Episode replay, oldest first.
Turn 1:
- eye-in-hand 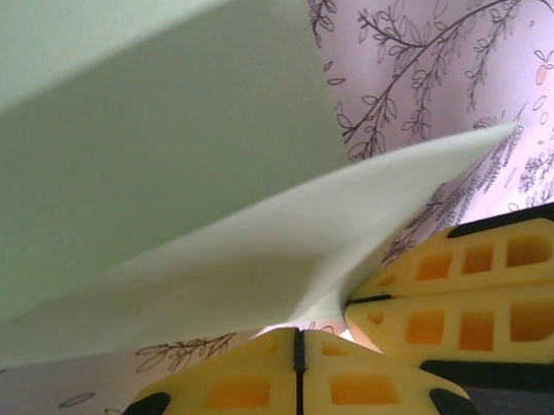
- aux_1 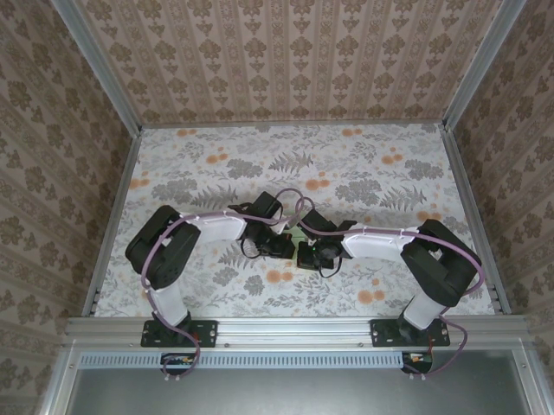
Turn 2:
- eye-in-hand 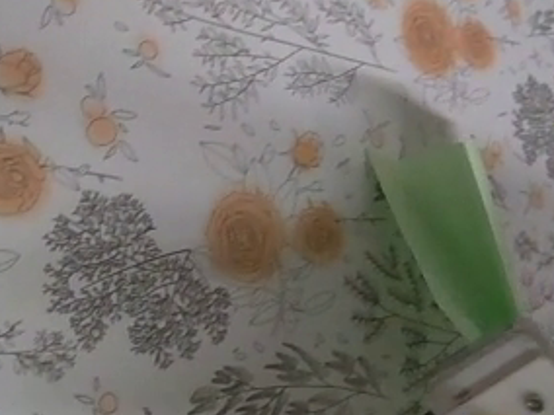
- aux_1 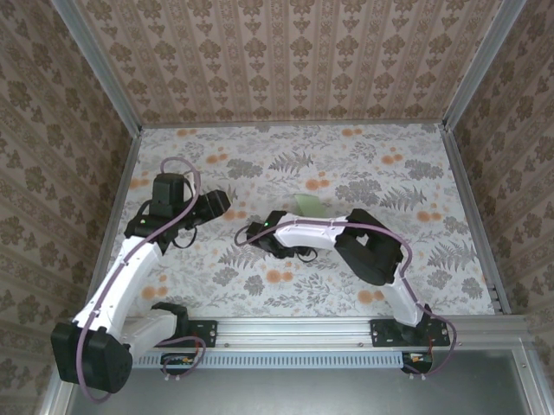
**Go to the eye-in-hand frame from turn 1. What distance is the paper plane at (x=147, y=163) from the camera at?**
Looks like 7.2 centimetres.

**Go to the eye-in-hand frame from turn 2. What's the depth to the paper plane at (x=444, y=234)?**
Around 36.7 centimetres.

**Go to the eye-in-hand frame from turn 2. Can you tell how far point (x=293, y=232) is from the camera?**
34.5 centimetres, roughly.

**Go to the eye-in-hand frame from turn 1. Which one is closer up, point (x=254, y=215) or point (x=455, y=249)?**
Point (x=254, y=215) is in front.

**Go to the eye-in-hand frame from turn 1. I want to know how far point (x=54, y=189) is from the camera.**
The depth is 6.4 centimetres.

